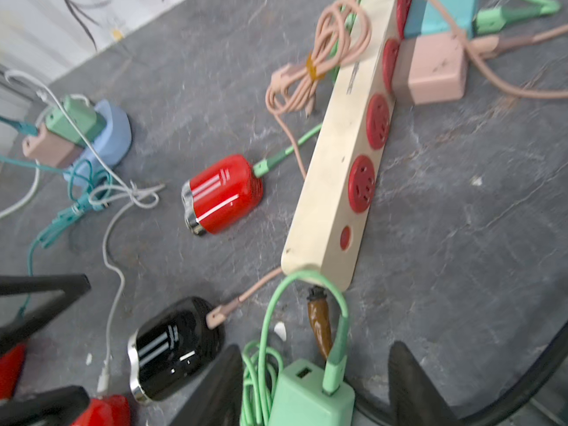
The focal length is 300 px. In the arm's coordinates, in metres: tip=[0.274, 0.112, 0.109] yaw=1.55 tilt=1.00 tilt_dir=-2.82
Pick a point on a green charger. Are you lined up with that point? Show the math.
Green charger: at (306, 412)
Spot straight below the gripper: (389, 358)
Error right in the image ≈ -0.039 m
Error up in the image ≈ -0.024 m
Image right, in the arm's axes = (cos(yaw), sin(yaw)) = (cos(1.55), sin(1.55)) = (0.021, 1.000)
Image up, in the arm's axes = (-sin(yaw), cos(yaw)) = (-1.000, 0.021)
Move = error right * image right + error up * image up = -0.039 * (0.021, 1.000) + (-0.024) * (-1.000, 0.021) = (0.023, -0.040) m
Goal = tip + move = (0.274, 0.112) + (0.023, -0.040) = (0.297, 0.072) m
Distance to move = sqrt(0.023^2 + (-0.040)^2) = 0.046 m
Lined up (within 0.02 m)? 0.046 >= 0.02, so no
